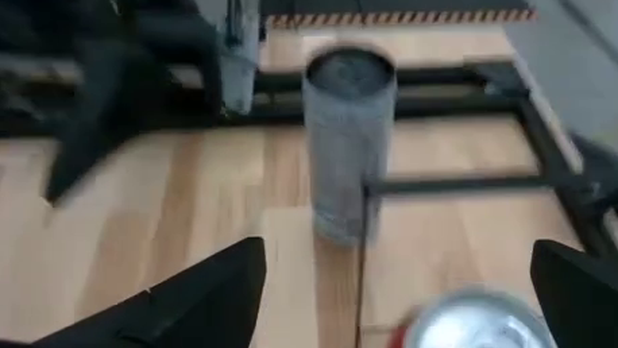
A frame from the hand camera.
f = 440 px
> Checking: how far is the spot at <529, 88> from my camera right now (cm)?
44.8 cm
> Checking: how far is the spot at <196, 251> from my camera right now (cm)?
36.3 cm
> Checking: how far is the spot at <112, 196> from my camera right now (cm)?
40.6 cm
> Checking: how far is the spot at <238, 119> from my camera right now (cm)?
44.9 cm
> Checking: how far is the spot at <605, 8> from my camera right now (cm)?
224.8 cm
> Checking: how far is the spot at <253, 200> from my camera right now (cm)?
39.5 cm
